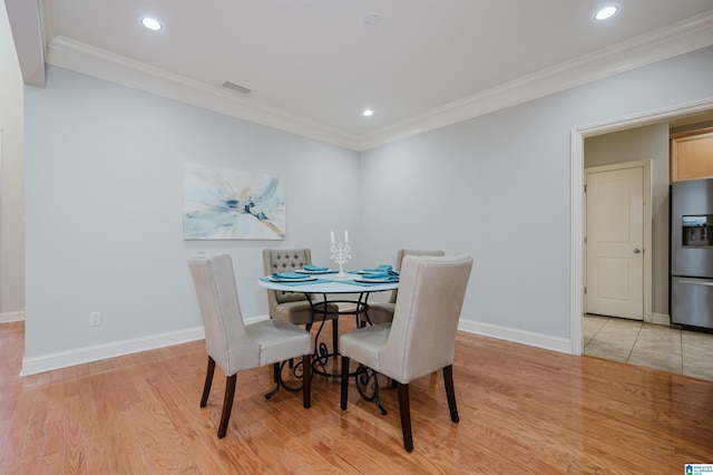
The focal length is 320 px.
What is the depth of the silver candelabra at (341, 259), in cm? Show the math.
Endpoints: (340, 242), (341, 277)
True size ≈ 28.1 cm
Size in the image = sqrt((341 - 340)^2 + (277 - 242)^2) = 35 px
Distance from the camera = focal length * true size / size in the image = 320 * 28.1 / 35 = 256.9 cm
